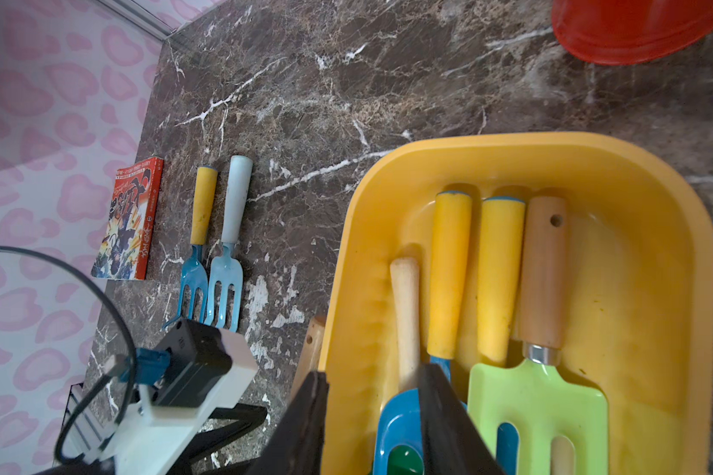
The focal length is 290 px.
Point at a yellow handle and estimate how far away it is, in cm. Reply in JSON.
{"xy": [206, 175], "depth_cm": 39.6}
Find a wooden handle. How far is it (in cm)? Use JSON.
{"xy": [543, 255], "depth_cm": 16.3}
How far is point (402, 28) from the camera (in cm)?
27.7
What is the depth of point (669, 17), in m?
0.146
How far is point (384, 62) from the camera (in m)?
0.281
